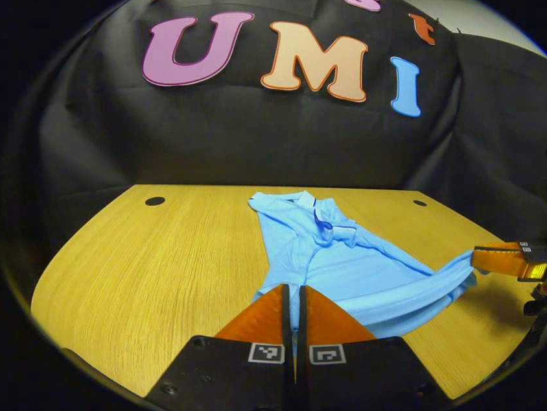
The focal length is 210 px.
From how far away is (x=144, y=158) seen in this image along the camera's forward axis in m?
0.520

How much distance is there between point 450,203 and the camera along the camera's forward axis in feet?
2.020

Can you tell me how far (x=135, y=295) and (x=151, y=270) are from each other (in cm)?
5.7

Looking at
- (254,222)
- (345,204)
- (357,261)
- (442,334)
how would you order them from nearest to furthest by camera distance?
(442,334)
(357,261)
(254,222)
(345,204)

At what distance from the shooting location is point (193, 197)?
0.511m

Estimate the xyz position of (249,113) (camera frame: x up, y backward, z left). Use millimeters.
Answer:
(285, -520, 73)

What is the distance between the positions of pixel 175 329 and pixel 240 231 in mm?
232

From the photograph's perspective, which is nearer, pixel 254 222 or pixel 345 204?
pixel 254 222

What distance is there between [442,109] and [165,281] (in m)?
1.086

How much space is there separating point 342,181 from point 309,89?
348 mm

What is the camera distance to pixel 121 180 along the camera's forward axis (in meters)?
0.524

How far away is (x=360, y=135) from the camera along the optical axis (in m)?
0.587

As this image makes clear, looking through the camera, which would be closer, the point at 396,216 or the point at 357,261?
the point at 357,261

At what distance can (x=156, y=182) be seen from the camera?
565mm

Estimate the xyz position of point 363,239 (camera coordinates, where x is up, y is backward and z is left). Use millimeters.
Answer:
(-69, -339, -159)

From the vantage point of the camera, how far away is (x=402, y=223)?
0.426 m

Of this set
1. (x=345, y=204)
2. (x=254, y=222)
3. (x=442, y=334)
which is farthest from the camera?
(x=345, y=204)

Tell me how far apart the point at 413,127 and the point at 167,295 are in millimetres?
877

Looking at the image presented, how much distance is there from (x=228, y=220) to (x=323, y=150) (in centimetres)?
37.7

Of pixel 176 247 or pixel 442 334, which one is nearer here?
pixel 442 334

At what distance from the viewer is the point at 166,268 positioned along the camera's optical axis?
0.851 feet

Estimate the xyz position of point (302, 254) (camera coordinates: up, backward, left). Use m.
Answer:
(-0.086, -0.307, -0.043)

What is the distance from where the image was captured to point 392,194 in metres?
0.630
